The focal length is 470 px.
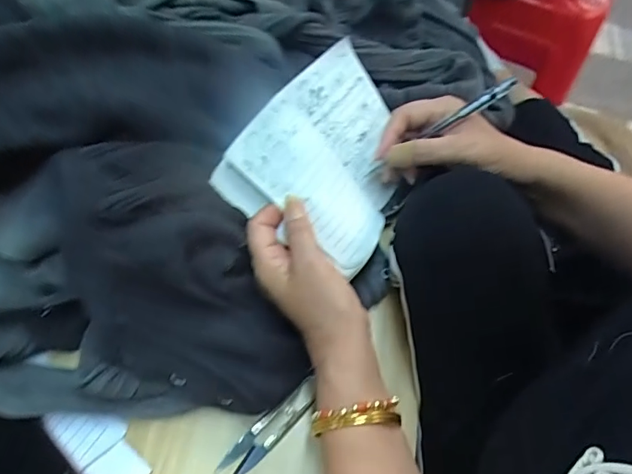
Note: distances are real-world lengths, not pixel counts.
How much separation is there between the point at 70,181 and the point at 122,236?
4.6 cm

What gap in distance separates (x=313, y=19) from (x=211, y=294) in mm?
260

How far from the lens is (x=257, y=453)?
0.340 m

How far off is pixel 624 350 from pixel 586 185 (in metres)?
0.222

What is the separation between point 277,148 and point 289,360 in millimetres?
158

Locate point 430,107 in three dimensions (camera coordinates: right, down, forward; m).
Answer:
(0.098, -0.111, 0.399)

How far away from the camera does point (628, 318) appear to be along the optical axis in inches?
10.15

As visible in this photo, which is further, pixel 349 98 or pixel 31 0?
pixel 349 98

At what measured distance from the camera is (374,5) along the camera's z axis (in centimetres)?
45.8

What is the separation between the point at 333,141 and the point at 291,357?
0.184 m

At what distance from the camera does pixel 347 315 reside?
31.3 centimetres

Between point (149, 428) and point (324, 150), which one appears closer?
point (149, 428)

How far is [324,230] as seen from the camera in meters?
0.363

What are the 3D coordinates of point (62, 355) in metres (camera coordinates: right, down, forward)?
(-0.198, 0.093, 0.364)

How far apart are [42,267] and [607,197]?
45.3cm

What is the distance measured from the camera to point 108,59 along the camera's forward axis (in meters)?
0.310

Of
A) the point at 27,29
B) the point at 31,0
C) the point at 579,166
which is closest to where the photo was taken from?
the point at 27,29

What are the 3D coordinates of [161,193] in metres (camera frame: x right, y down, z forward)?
(-0.105, -0.029, 0.317)

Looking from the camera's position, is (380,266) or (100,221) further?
(380,266)

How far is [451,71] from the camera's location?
42.9 centimetres

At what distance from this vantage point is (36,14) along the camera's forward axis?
1.064 ft

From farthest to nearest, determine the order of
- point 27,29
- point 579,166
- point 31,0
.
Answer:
point 579,166, point 31,0, point 27,29

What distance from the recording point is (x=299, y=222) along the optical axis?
0.345 meters
